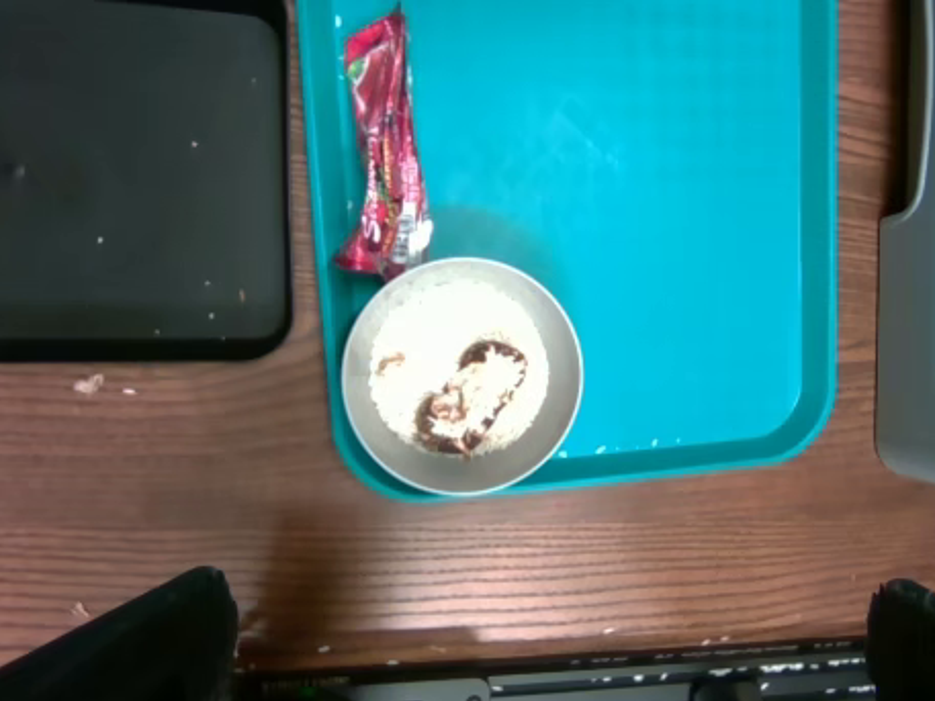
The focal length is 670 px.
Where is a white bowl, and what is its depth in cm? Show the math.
Pixel: (440, 473)
Edge pixels: (342, 376), (582, 376)
Size in pixels = 582 - 342 = 240 px
Real size: about 12.3 cm
Depth = focal length * real size / size in pixels = 670 * 12.3 / 240 = 34.3 cm
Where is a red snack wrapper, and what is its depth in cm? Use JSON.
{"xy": [385, 246], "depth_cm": 32.9}
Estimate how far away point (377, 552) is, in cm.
37.7
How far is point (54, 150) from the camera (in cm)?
32.1
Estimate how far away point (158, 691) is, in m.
0.079
